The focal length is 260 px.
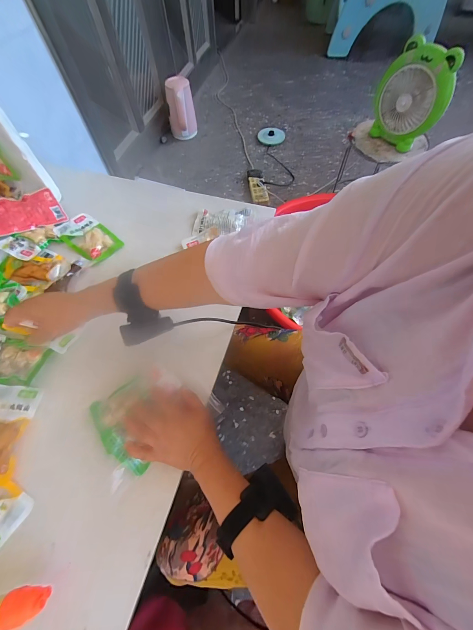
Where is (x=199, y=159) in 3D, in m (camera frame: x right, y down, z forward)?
(-0.201, -0.844, 1.446)

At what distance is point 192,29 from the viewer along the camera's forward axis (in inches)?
60.06

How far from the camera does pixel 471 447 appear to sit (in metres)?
0.148

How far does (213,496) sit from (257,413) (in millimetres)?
534

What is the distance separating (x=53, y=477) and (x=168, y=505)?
16.7 centimetres

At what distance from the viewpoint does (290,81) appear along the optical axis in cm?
175.7

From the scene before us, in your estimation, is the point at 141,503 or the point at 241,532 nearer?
the point at 241,532

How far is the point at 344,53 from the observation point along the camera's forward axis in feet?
6.373

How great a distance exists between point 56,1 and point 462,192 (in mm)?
1316

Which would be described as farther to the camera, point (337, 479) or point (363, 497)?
point (337, 479)

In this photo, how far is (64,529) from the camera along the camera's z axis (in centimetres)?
34.1

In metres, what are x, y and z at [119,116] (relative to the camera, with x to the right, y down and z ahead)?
(-0.528, -0.897, 1.202)

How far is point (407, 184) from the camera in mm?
176

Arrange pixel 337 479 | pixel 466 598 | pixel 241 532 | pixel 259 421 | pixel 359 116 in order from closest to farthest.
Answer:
pixel 466 598, pixel 337 479, pixel 241 532, pixel 259 421, pixel 359 116

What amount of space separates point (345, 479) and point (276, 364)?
1.029 feet

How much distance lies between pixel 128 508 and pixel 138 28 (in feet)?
5.704

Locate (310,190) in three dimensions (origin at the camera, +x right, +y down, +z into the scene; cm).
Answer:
(35.7, -60.2, 128.1)

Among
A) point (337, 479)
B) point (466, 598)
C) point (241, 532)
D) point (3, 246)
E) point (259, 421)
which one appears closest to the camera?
point (466, 598)

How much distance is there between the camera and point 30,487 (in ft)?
1.175

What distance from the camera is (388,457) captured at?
0.194 metres

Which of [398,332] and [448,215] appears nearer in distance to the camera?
[448,215]

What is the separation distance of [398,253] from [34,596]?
486mm

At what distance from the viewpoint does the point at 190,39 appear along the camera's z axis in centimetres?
151.5
